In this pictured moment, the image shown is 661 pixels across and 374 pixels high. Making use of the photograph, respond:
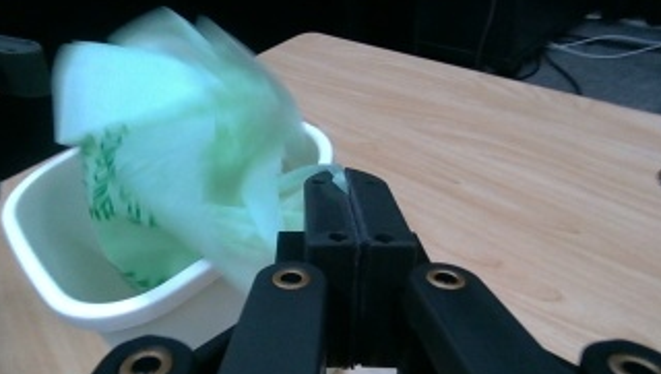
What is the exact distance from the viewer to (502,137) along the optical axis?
1.461 ft

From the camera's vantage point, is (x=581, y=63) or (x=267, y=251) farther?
(x=581, y=63)

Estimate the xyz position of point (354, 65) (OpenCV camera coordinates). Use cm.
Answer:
(3.1, -16.7, 61.9)

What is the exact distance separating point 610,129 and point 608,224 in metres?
0.132

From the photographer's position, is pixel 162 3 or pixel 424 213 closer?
pixel 424 213

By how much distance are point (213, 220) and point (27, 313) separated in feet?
1.002

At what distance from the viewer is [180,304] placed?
145 mm

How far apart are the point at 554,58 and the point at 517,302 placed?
1767 millimetres

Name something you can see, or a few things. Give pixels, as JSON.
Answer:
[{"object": "bin", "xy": [34, 240]}, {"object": "bag", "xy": [180, 158]}]

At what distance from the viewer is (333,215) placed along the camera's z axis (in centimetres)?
9.2

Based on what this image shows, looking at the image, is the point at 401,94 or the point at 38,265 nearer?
the point at 38,265

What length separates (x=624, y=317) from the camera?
0.935 feet

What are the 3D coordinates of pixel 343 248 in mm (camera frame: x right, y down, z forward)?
(2, 11, 80)

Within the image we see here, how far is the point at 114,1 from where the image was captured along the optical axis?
3.202 feet

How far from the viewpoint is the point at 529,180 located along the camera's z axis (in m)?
0.392

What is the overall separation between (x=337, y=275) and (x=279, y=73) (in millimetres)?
587

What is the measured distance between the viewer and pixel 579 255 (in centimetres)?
32.5

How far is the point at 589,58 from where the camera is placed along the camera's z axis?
176.5 cm
